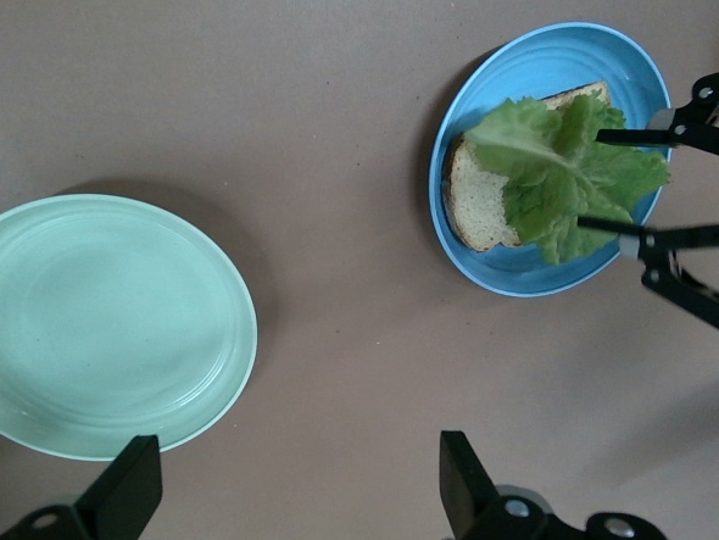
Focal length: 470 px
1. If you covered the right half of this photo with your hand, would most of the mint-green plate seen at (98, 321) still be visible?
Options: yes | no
yes
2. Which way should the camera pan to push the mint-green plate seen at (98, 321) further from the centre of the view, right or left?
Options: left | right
right
